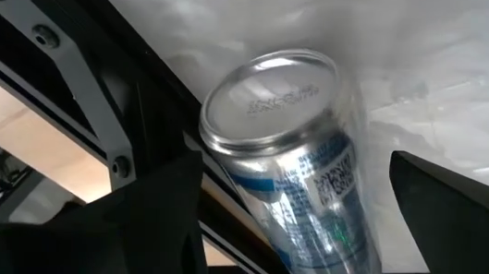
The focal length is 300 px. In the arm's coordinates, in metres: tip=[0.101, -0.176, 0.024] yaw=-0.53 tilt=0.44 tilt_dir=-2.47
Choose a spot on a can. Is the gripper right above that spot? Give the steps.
Can: at (276, 115)
Where the gripper would land: (293, 162)
Gap right in the image ≈ -0.006 m
Gap up in the image ≈ 0.026 m
Image right, in the arm's axes = (cos(yaw), sin(yaw)) = (cos(-0.53), sin(-0.53)) = (0.863, -0.506)
Image up, in the arm's axes = (-sin(yaw), cos(yaw)) = (0.506, 0.863)
Move = gap right × image right + gap up × image up = -0.006 × (0.863, -0.506) + 0.026 × (0.506, 0.863) = (0.008, 0.025) m
Goal = tip + move = (0.101, -0.176) + (0.008, 0.025) = (0.109, -0.151) m
Distance to move = √(0.008² + 0.025²) = 0.026 m
Lined up (within 0.02 m)? 0.026 ≥ 0.02, so no
